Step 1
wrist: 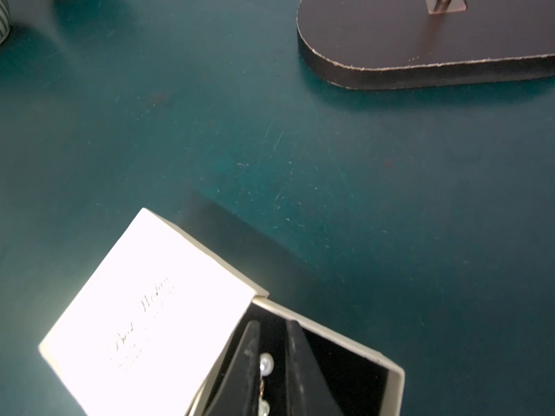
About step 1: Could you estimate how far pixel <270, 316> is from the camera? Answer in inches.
4.3
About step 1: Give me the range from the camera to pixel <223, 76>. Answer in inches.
8.2
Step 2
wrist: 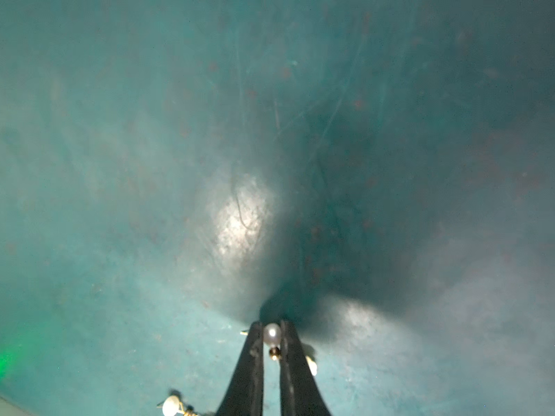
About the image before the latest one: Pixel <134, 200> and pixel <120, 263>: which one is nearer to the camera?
pixel <120, 263>
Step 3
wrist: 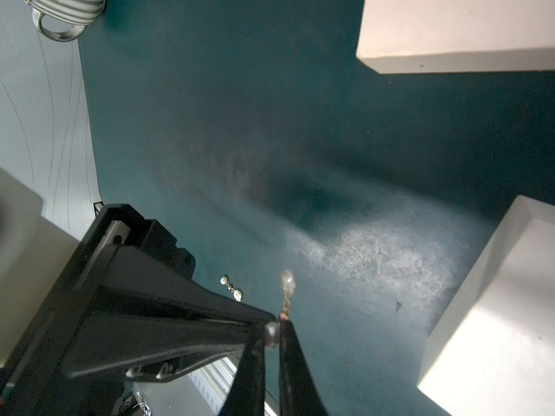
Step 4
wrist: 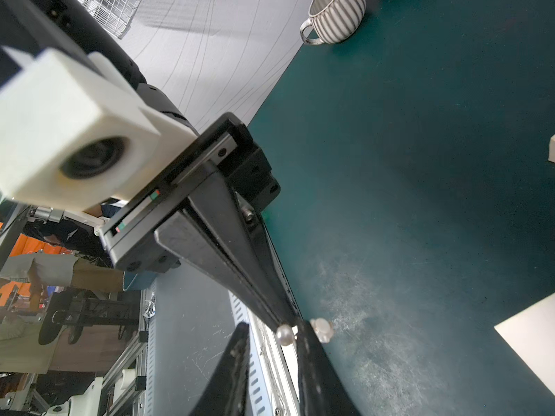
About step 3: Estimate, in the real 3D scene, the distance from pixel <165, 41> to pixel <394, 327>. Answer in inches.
12.8
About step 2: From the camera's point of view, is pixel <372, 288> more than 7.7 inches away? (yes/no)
no
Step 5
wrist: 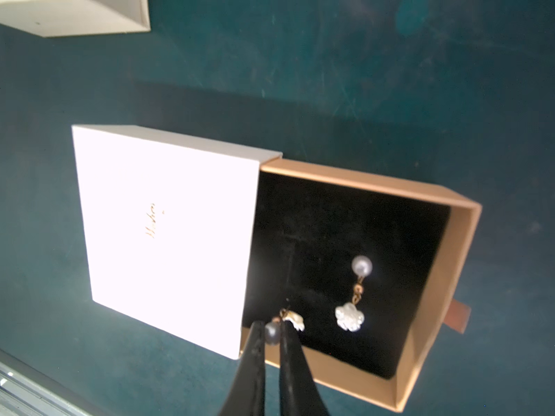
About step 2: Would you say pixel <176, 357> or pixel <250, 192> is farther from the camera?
pixel <176, 357>
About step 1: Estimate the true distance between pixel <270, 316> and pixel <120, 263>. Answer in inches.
3.4
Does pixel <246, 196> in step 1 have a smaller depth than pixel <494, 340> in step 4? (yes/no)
yes
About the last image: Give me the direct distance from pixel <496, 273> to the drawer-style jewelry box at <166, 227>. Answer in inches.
6.1
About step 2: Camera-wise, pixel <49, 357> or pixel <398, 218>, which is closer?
pixel <398, 218>
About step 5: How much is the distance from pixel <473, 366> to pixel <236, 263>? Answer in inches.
5.2
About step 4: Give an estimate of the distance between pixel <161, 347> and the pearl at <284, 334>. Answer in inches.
24.8
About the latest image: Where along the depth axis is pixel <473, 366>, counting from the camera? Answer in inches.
5.0
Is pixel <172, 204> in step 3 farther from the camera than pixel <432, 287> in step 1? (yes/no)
yes
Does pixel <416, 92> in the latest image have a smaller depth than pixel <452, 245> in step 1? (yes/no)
yes
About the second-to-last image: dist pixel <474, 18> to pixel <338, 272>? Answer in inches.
14.2
